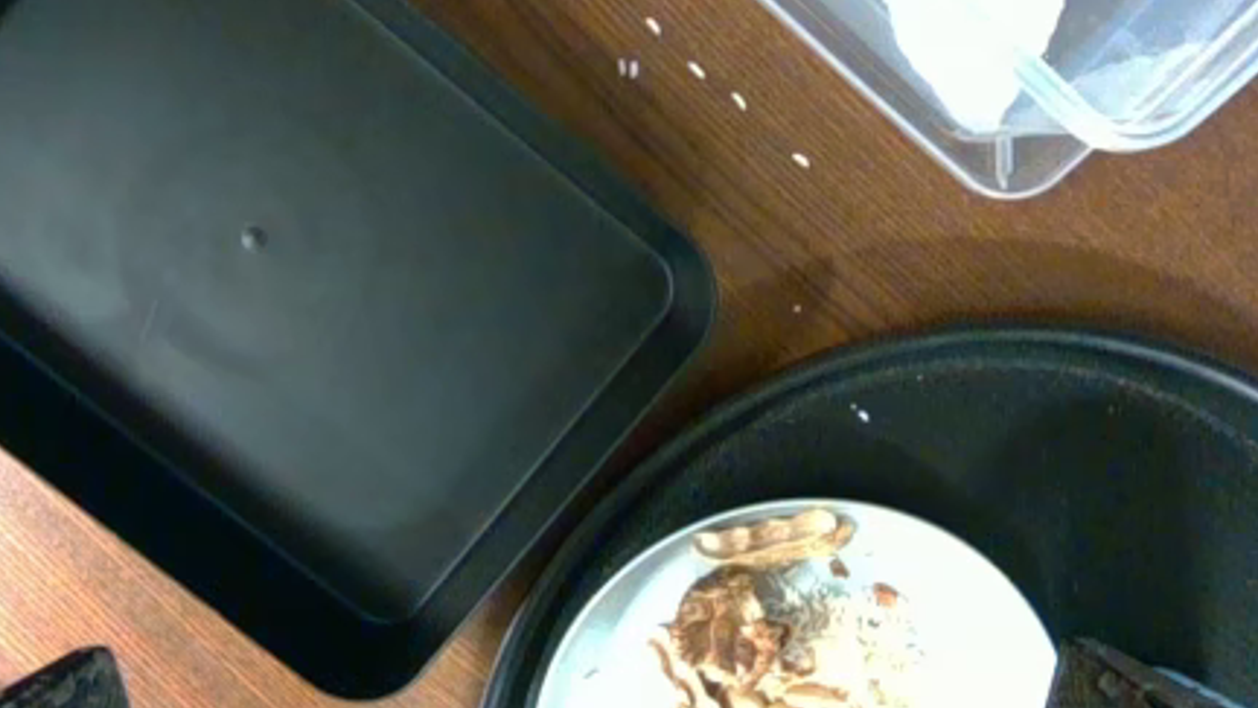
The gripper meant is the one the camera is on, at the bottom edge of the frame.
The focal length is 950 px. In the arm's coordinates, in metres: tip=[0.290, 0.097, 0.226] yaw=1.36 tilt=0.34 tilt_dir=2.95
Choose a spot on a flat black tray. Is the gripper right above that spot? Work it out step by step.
Flat black tray: at (246, 272)
Spot straight below the gripper: (595, 381)
Offset right in the image ≈ -0.121 m
Offset up in the image ≈ 0.036 m
Image right, in the arm's axes = (cos(yaw), sin(yaw)) = (cos(1.36), sin(1.36)) = (0.209, 0.978)
Image up, in the arm's axes = (-sin(yaw), cos(yaw)) = (-0.978, 0.209)
Move = offset right · image right + offset up · image up = -0.121 · (0.209, 0.978) + 0.036 · (-0.978, 0.209) = (-0.060, -0.111) m
Goal = tip + move = (0.290, 0.097) + (-0.060, -0.111) = (0.230, -0.014) m
Distance to move = √((-0.060)² + (-0.111)²) = 0.126 m
Lined up (within 0.02 m)? 0.126 ≥ 0.02, so no
